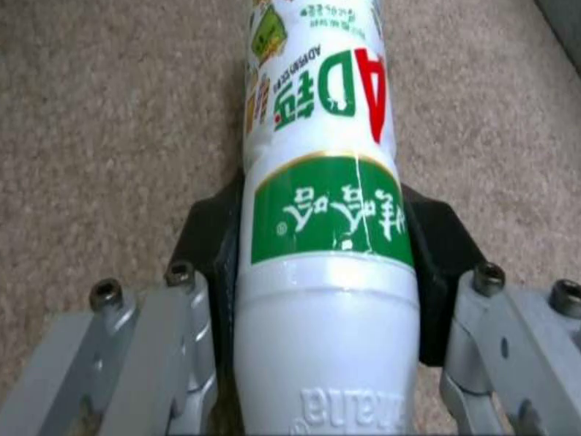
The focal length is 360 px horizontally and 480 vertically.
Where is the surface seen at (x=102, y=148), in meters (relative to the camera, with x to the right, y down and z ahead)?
(-0.066, -0.019, 0.125)

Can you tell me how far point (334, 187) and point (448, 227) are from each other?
1.36 inches

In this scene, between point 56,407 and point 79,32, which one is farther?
point 79,32

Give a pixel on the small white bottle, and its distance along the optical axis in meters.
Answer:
(320, 187), 0.088 meters

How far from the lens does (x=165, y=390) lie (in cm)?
6.2

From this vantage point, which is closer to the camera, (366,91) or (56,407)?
(56,407)

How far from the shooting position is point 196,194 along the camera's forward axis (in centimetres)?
13.2

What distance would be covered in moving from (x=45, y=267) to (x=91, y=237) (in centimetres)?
1.4

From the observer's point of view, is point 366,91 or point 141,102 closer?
point 366,91

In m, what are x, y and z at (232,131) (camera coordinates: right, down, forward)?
(-0.024, -0.027, 0.147)

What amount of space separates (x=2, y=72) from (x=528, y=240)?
25.1cm

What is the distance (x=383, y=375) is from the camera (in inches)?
3.11

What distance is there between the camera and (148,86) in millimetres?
140

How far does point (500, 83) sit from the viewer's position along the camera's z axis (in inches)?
9.78

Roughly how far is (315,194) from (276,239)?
13 millimetres

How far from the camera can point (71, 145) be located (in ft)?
0.397

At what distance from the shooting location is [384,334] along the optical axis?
0.264 ft

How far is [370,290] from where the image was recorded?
8.1 cm
